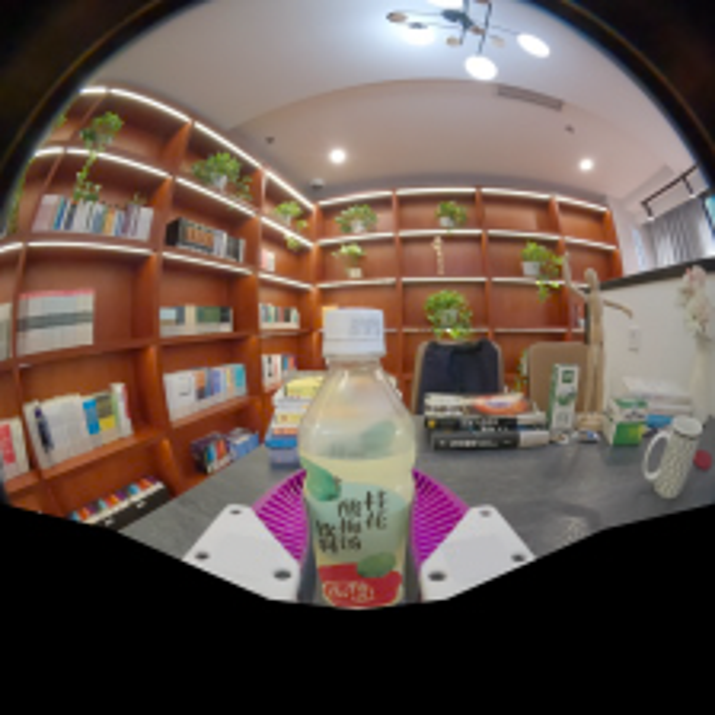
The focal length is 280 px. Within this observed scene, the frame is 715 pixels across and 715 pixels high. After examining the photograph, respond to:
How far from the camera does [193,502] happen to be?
0.867ft

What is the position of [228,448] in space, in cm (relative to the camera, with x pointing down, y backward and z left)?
(59.7, -159.0, 84.7)

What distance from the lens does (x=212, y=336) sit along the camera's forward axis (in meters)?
1.444

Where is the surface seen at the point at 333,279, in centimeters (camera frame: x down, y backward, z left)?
(-76.9, -272.1, 25.9)

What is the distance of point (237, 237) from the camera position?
1797mm

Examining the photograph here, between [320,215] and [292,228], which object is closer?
[292,228]

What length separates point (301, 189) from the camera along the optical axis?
7.589ft

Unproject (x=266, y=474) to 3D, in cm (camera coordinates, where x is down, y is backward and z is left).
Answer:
(17.3, -36.7, 13.6)

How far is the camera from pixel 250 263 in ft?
5.885

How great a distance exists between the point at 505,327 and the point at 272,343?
6.779 feet

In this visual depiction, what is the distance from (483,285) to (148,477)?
9.345 ft

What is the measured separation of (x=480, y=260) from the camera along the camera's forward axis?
224.6cm

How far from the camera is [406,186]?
7.323 feet

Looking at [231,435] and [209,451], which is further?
[231,435]

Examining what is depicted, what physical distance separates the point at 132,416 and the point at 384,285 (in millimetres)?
2299

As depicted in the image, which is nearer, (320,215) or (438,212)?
(438,212)

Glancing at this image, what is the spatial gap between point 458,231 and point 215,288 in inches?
79.30

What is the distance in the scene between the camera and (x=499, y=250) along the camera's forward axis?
86.38 inches

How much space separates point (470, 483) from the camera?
1.043ft

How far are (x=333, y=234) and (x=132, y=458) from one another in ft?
8.508

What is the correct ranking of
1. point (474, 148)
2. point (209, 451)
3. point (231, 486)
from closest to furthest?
1. point (231, 486)
2. point (209, 451)
3. point (474, 148)

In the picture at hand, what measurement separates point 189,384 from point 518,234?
2.760 meters

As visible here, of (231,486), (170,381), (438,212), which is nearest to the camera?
(231,486)
